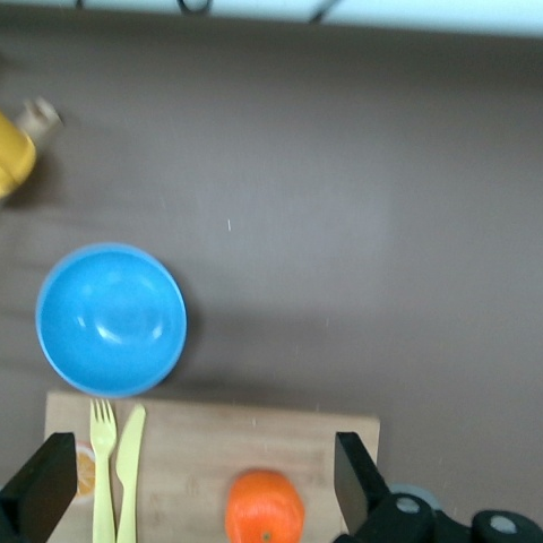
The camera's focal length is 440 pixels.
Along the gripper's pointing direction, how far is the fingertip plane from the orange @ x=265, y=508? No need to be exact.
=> 0.20 metres.
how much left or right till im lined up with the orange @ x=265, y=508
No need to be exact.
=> Right 0.04 metres.
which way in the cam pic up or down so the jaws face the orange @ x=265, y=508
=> Down.
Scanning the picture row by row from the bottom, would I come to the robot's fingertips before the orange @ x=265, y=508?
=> No.
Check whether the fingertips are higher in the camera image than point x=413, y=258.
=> No.
